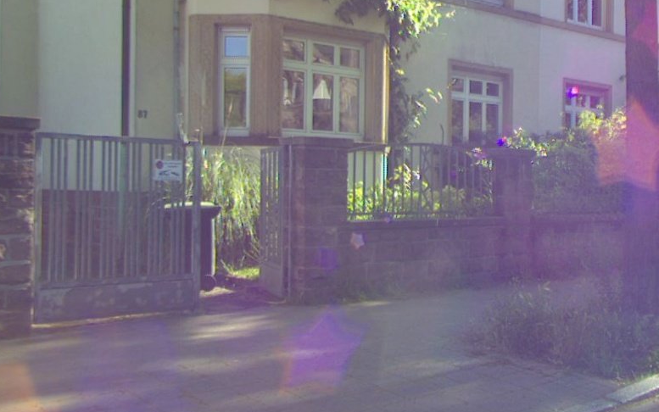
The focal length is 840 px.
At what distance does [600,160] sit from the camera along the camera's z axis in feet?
41.3

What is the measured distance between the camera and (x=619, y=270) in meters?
8.58

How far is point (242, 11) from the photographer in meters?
13.5

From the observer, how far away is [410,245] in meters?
10.2

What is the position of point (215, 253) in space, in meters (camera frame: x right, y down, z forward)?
(-1.42, 0.58, 10.95)

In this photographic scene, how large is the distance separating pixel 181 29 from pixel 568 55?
33.8 ft

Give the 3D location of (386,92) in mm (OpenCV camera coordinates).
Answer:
(1049, -1991, 15276)

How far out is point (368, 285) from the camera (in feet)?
32.3

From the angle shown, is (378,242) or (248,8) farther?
(248,8)

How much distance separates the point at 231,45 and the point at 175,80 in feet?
10.2

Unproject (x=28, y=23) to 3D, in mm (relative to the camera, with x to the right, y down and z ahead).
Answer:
(-5700, -3380, 16730)

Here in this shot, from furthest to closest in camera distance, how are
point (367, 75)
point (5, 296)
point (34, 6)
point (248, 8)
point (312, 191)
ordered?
point (34, 6), point (367, 75), point (248, 8), point (312, 191), point (5, 296)

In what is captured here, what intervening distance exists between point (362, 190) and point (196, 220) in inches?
241

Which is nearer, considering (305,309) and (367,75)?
(305,309)

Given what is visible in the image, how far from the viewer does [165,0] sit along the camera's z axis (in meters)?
13.7

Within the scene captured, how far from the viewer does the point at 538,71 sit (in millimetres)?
19395

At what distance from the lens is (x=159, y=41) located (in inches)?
537

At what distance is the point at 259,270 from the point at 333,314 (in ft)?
8.02

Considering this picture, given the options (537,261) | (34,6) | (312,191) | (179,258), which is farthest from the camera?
(34,6)

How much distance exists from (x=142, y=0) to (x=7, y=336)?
738 centimetres

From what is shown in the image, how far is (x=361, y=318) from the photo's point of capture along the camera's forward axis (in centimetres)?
825

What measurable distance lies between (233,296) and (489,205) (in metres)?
3.66

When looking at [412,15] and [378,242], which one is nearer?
[378,242]
